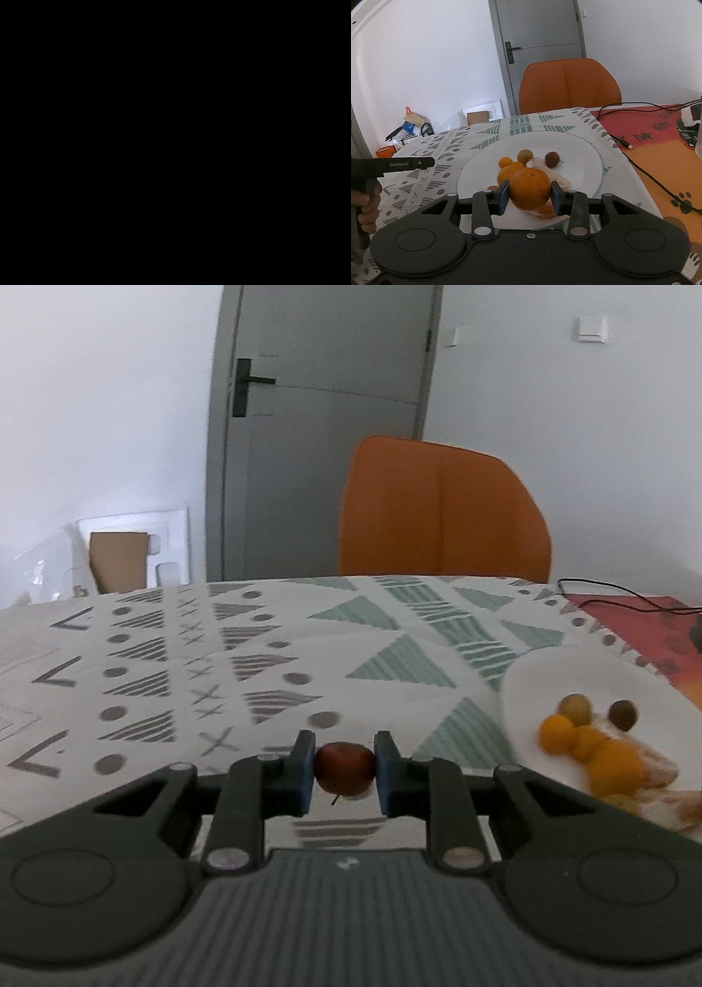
The distance from the camera to the orange fruit at 529,190 is 4 in.
The camera's distance to the spot at pixel 484,69 comes out to 58 in.
In this image, the depth of the white plate at 581,175 is roughly 8 in.
Between the spot at pixel 518,223 and the spot at pixel 409,80, the lens is nearest to the spot at pixel 518,223.
Between the spot at pixel 628,97 and the spot at pixel 497,90, the object deeper in the scene is the spot at pixel 497,90.
Out of the spot at pixel 613,44 and the spot at pixel 507,115, closest to the camera is the spot at pixel 613,44.
The spot at pixel 484,69 and the white plate at 581,175 are 62 in apart.
Between the orange fruit at 529,190 and the spot at pixel 409,80, the distance is 82 in.
